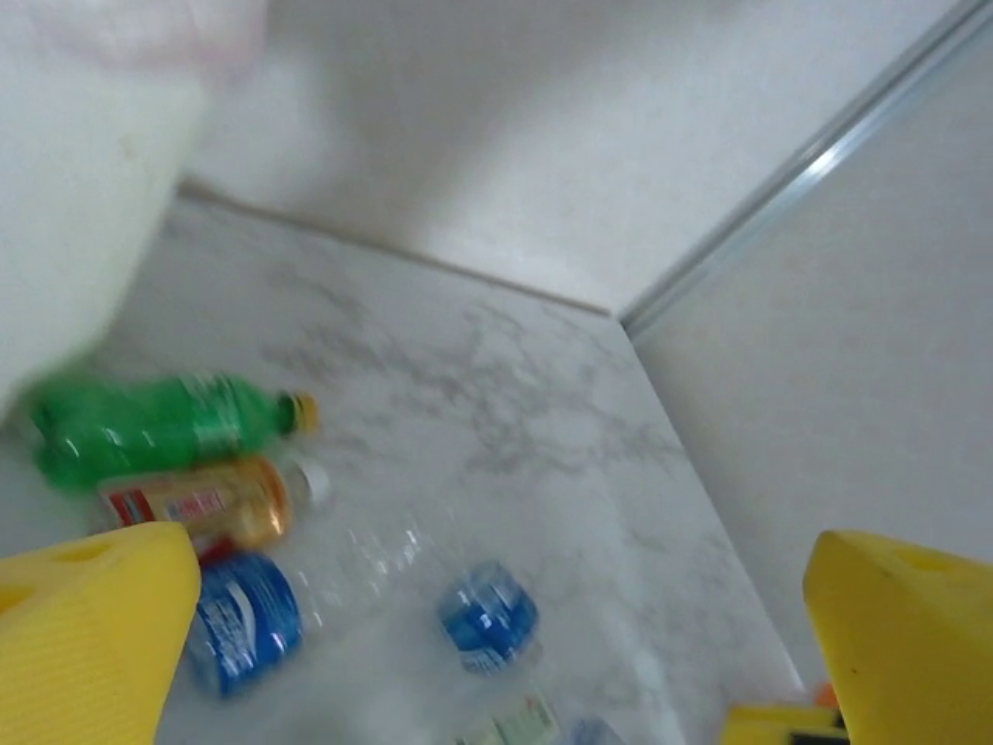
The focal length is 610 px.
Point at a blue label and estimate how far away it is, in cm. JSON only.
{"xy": [245, 621], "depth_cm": 29.9}
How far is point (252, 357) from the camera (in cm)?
47.6
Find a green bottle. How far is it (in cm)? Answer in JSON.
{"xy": [104, 430], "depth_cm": 32.2}
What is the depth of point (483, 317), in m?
0.70
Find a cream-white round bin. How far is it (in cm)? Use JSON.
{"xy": [109, 81], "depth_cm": 19.7}
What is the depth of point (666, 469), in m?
0.74
